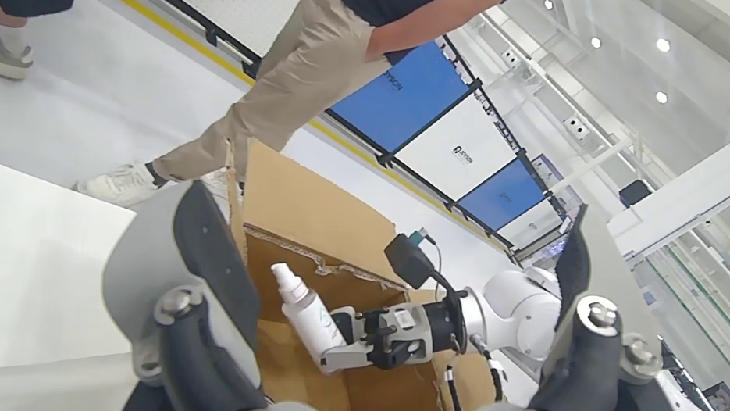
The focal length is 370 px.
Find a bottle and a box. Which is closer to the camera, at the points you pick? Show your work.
Bottle: pixel (305, 310), depth: about 39.1 cm
Box: pixel (309, 223), depth: about 46.6 cm
Comparison: 39.1 < 46.6
Closer to the camera: bottle
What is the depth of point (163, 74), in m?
1.686
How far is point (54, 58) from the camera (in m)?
1.238
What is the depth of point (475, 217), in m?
5.026
